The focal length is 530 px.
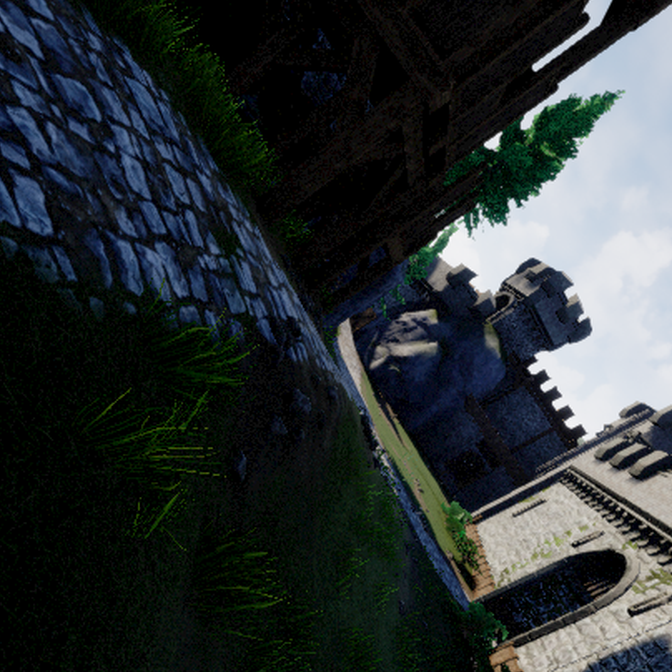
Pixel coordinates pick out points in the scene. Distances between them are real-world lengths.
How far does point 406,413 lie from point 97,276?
1666 inches

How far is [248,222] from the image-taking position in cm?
626

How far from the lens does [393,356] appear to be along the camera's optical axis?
145ft

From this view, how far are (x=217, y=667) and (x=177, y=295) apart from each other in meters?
2.83

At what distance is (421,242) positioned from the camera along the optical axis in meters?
15.2

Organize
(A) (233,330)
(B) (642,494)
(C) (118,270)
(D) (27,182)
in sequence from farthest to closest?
(B) (642,494)
(A) (233,330)
(C) (118,270)
(D) (27,182)

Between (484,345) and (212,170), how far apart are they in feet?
143

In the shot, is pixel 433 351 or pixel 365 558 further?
pixel 433 351

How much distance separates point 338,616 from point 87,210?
6427 mm

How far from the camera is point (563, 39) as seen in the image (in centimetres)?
868

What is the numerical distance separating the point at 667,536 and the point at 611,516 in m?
5.21

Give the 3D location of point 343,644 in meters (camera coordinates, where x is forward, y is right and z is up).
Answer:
(7.24, 0.10, -4.44)

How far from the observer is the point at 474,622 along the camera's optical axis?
18.8 m

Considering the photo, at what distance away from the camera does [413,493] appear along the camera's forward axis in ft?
91.6

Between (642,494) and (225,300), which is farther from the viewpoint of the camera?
(642,494)

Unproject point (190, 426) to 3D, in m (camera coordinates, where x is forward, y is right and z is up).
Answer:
(3.41, -0.98, -0.61)

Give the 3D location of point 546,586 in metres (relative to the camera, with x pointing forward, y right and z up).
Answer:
(24.70, 9.65, -11.66)

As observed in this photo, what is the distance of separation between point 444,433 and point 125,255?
147 feet

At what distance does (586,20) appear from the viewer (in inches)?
340

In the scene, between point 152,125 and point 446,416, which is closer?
point 152,125

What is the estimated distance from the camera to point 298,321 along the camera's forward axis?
21.5ft

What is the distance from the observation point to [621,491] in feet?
91.7

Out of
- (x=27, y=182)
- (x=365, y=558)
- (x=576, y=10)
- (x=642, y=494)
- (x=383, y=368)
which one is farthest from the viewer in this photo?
(x=383, y=368)
